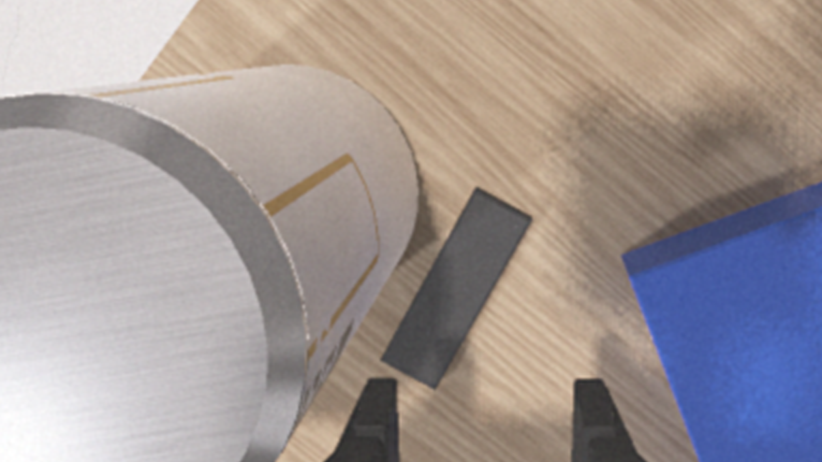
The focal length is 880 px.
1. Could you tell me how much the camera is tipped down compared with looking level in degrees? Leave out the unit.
75
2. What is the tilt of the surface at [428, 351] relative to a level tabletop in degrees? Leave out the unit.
0
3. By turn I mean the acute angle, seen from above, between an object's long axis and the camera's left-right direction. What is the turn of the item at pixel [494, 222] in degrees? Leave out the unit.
62
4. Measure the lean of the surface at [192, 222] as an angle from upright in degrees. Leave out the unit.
90
